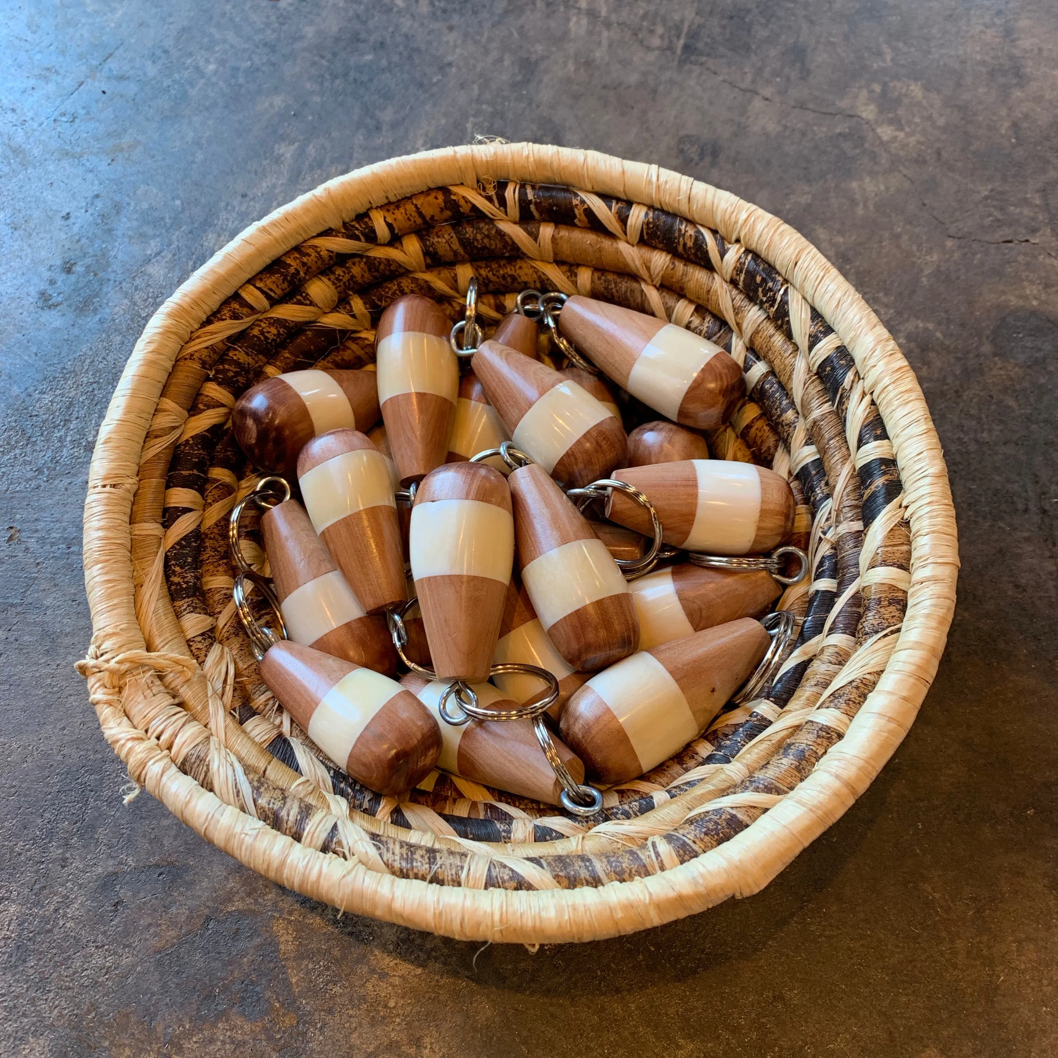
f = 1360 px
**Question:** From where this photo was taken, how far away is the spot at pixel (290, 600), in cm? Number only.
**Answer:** 36.6

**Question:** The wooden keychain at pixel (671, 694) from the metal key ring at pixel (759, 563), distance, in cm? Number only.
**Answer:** 4.8

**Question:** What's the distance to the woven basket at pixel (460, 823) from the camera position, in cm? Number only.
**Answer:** 34.0

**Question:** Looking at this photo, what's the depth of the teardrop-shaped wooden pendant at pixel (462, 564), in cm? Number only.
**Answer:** 34.0

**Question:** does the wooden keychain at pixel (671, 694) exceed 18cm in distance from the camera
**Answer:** yes

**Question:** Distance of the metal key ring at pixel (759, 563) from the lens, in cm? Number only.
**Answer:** 36.4

